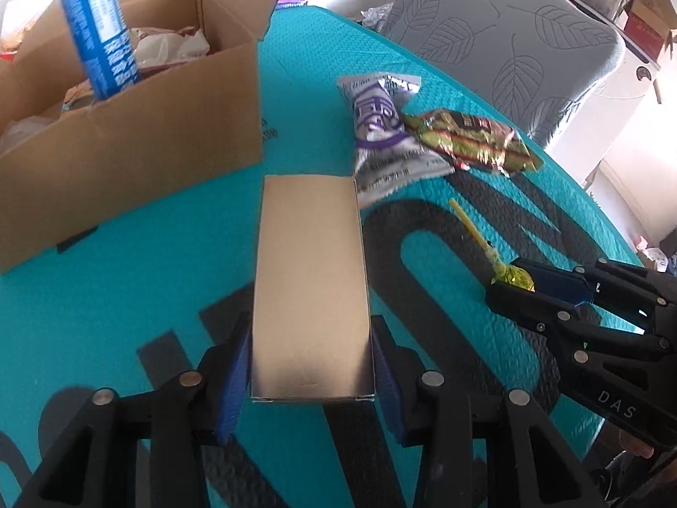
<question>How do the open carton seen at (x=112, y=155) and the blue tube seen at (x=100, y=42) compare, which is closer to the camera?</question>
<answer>The blue tube is in front.</answer>
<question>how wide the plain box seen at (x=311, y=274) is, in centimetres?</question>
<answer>Just about 4.3 cm.</answer>
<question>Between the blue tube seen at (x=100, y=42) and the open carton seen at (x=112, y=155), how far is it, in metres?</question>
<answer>Roughly 0.061 m.</answer>
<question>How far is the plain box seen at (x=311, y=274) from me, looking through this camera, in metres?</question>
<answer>Somewhere near 0.116 m.</answer>
